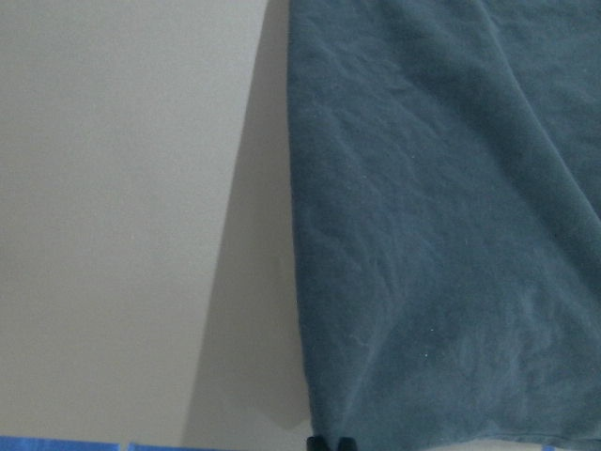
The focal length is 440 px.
Input: How far is point (581, 131) from me, looking through this camera, in cm?
Output: 28.3 cm
Input: Point (231, 99) nearer to the lens than point (507, 233)? Write 1 for yes and 0 for no.
Output: 1
Input: Figure out whether point (385, 109) or point (111, 236) is nearer the camera.
Output: Point (111, 236)
